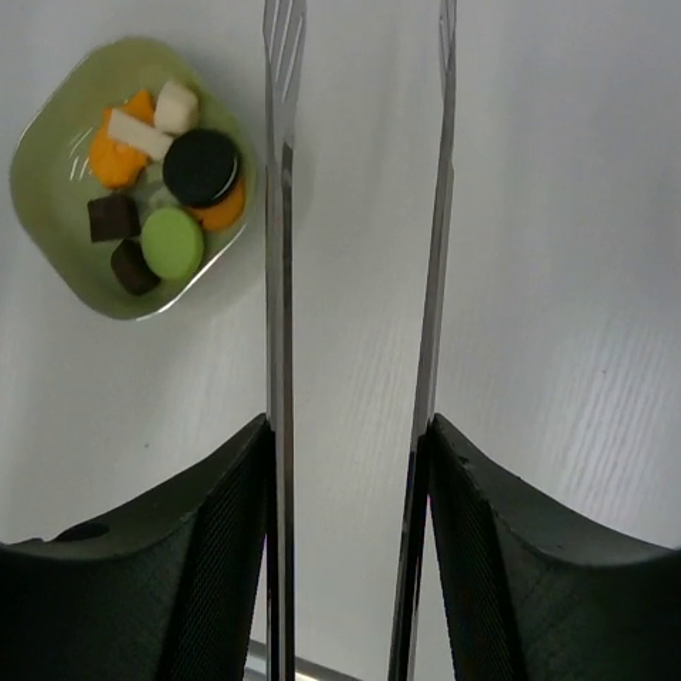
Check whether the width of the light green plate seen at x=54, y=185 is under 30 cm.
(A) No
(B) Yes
(B) Yes
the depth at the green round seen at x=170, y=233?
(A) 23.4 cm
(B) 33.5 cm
(B) 33.5 cm
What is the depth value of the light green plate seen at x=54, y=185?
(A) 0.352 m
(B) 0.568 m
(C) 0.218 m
(A) 0.352 m
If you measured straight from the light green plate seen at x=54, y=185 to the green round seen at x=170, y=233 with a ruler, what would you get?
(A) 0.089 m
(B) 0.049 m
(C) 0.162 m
(A) 0.089 m
